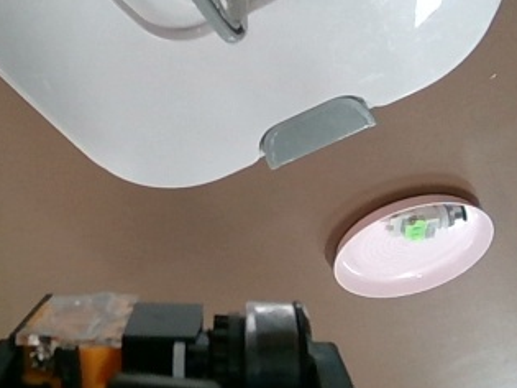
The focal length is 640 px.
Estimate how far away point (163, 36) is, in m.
0.30
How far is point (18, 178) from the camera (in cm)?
57.3
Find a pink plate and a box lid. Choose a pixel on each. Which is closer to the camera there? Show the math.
Pink plate: at (414, 247), depth ≈ 72.1 cm
Box lid: at (166, 74), depth ≈ 31.3 cm
Compare the depths: 31.3 < 72.1
Closer: box lid
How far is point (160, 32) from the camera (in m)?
0.30
